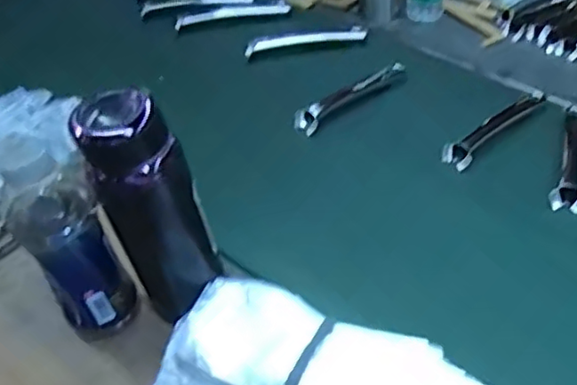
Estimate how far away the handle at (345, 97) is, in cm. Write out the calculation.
Edge pixels: (294, 128), (405, 70)
Real size ≈ 18.0 cm
Size in the image = √((405 - 294)² + (128 - 70)²) = 125 px
Focal length ≈ 620 px
Depth = focal length · real size / size in the image = 620 · 18.0 / 125 = 89.3 cm
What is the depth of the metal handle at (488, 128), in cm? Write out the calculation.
Edge pixels: (451, 164), (536, 92)
Real size ≈ 15.1 cm
Size in the image = √((536 - 451)² + (164 - 92)²) = 111 px
Depth = focal length · real size / size in the image = 620 · 15.1 / 111 = 84.3 cm
